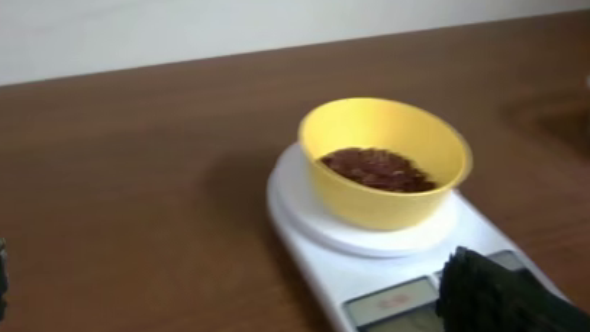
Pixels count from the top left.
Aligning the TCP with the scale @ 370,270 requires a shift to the right.
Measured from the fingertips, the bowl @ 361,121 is 32.4 centimeters away.
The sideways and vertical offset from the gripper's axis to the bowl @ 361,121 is 11.0 centimeters right and 11.5 centimeters down.
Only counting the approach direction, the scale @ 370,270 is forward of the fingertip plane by 16.8 centimeters.
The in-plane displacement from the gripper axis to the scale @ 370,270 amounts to 9.5 centimeters right and 17.0 centimeters down.
